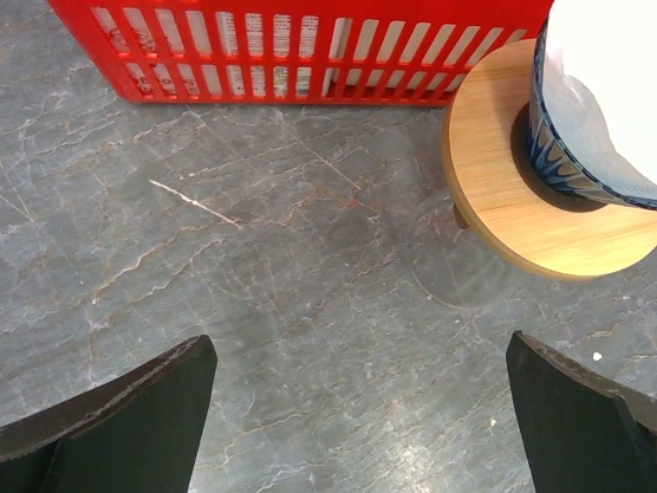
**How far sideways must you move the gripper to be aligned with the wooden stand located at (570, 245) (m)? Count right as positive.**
+0.093

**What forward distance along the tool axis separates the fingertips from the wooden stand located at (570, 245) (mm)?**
78

